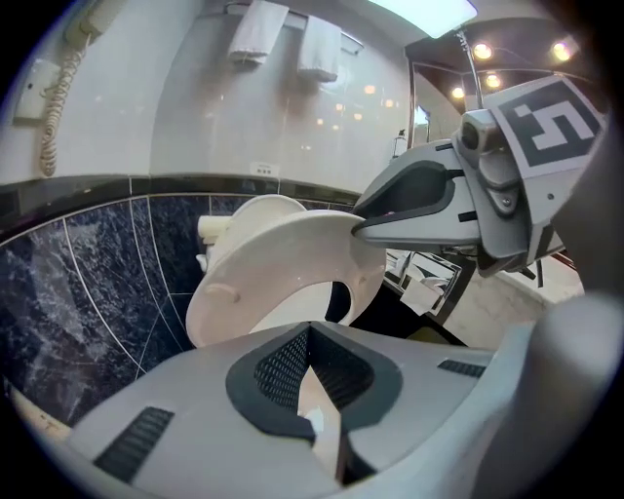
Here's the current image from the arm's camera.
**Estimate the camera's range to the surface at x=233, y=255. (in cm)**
around 11.4 centimeters

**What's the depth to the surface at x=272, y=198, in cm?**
around 34.7 centimeters

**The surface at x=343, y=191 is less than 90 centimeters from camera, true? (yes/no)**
yes

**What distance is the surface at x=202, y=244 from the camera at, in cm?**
around 47.3 centimeters

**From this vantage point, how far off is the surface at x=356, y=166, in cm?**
around 59.6 centimeters

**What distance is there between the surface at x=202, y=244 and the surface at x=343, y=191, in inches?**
around 24.1 inches

